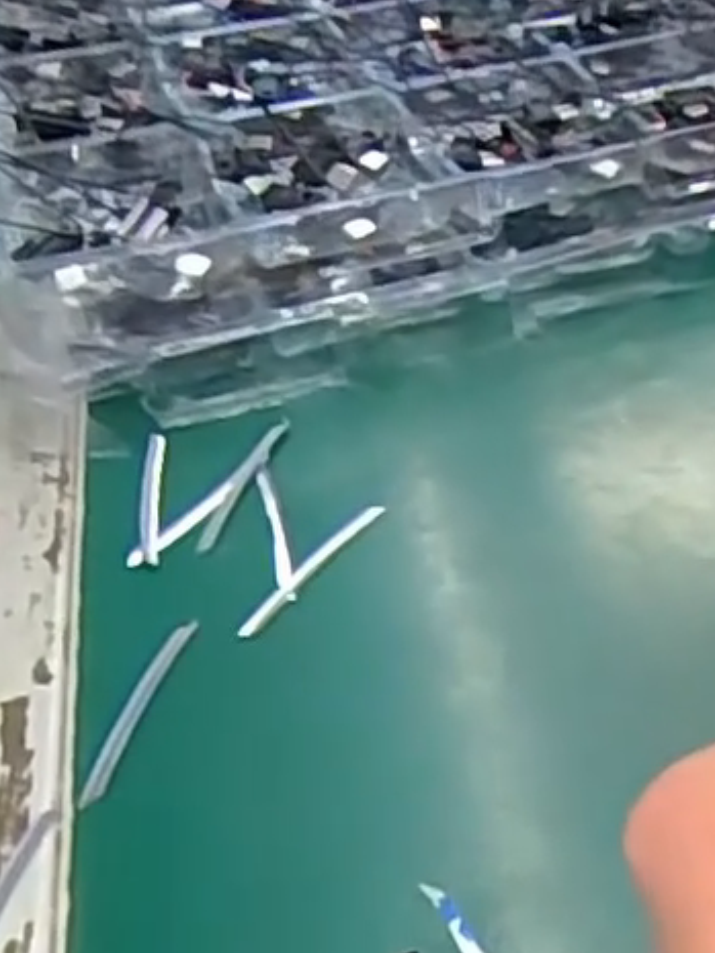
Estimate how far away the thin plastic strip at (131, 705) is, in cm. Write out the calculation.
Endpoints: (184, 624), (81, 809)
Real span ≈ 4.2 cm
Span in the image = √((184 - 81)² + (809 - 624)²) = 212 px
Focal length ≈ 1310 px
Depth = focal length · real span / span in the image = 1310 · 4.2 / 212 = 26.0 cm
